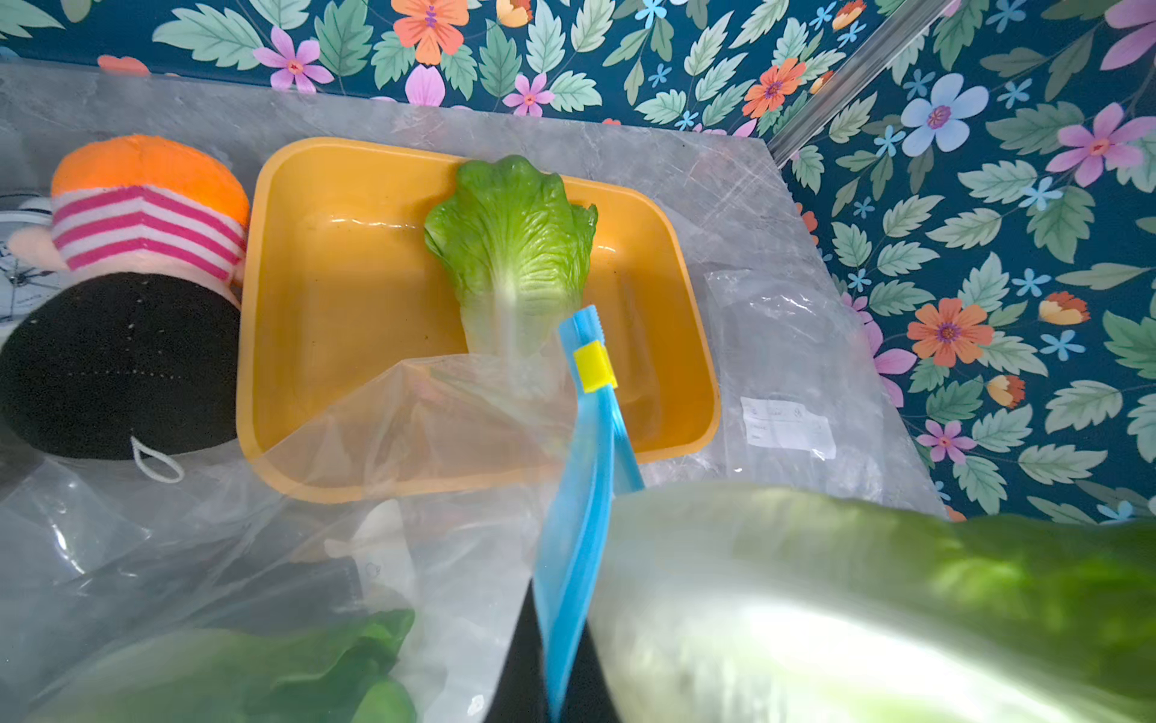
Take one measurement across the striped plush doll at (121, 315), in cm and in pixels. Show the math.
Real size ≈ 16.4 cm
Edge pixels: (113, 458), (133, 136)
Size in pixels = √((133 − 113)² + (458 − 136)²) = 323 px
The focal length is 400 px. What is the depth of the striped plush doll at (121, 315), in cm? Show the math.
Depth = focal length × real size ÷ size in pixels = 400 × 16.4 ÷ 323 = 20.3 cm
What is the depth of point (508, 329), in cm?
29.2
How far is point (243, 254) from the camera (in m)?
0.267
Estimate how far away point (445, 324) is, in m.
0.357
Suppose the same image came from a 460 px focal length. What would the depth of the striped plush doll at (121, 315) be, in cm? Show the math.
Depth = focal length × real size ÷ size in pixels = 460 × 16.4 ÷ 323 = 23.4 cm
